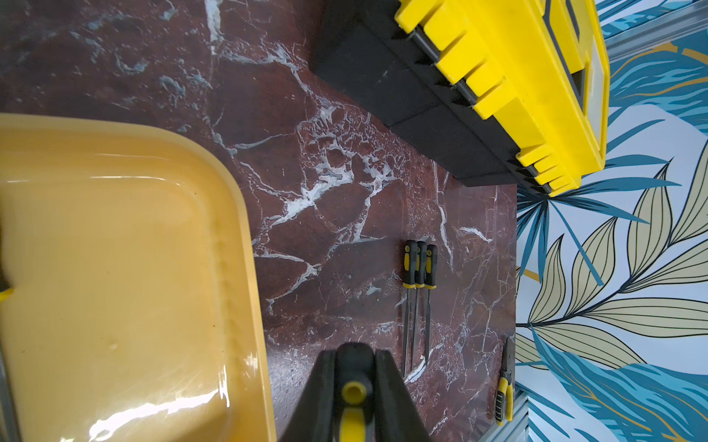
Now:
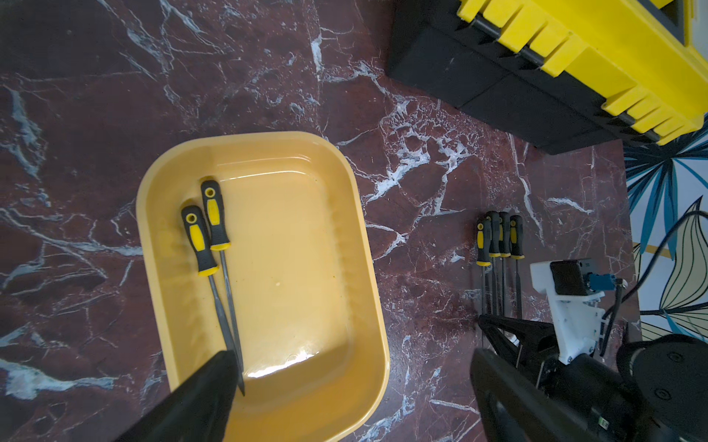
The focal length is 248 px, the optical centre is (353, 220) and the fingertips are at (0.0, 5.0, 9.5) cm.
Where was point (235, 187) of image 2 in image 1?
[36, 195]
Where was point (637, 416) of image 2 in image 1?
out of view
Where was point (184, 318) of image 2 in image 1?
out of view
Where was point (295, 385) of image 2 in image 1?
out of view
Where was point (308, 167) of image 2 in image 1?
[182, 175]
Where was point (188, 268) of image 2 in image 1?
out of view
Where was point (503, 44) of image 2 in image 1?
[441, 70]
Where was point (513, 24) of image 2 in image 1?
[453, 51]
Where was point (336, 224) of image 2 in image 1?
[221, 256]
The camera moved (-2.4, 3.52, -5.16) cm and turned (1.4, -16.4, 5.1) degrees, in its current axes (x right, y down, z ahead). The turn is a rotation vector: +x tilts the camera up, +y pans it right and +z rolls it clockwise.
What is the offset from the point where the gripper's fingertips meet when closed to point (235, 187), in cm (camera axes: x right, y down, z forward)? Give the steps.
Same point in image 1: (36, 195)
Lens distortion: small
With the camera's turn undone = (36, 195) rotated by (-1.4, 16.4, -5.1) degrees = (175, 225)
Parallax in x = 175 - 235 = -60 px
Pixels from centre = 175 - 353 = -178 px
Depth = (focal length * move right - pixels from centre * move ahead) / parallax = (248 * (-2.4) - (-178) * (-5.16)) / (-60) = (-595.2 - 918.48) / (-60) = -1513.68 / (-60) = 25.2 cm
Right of the camera: about -12.0 cm
Down from the camera: about -3.1 cm
Offset = (right, down, depth) - fingertips = (-12.0, -3.1, 25.2) - (0.0, 5.0, 9.5) = (-12.0, -8.1, 15.7) cm
Would closing now pinch that exact spot? no
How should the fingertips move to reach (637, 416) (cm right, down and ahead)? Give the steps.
Same point in image 1: out of view, so can't triangulate
Estimated depth: about 19.1 cm
Right of the camera: about 21.9 cm
Down from the camera: about 14.2 cm
Offset = (right, down, depth) - fingertips = (21.9, 14.2, 19.1) - (0.0, 5.0, 9.5) = (21.9, 9.2, 9.6) cm
Would closing now pinch that exact spot? no
